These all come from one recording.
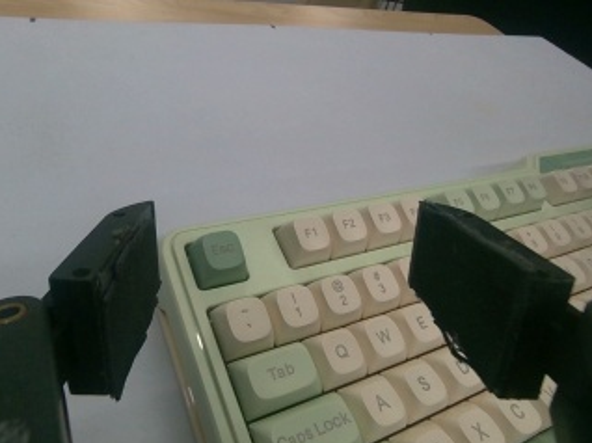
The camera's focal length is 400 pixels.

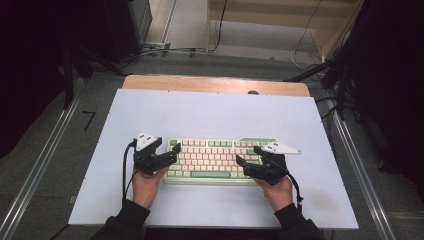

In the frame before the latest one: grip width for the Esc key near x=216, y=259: 0.02 m.
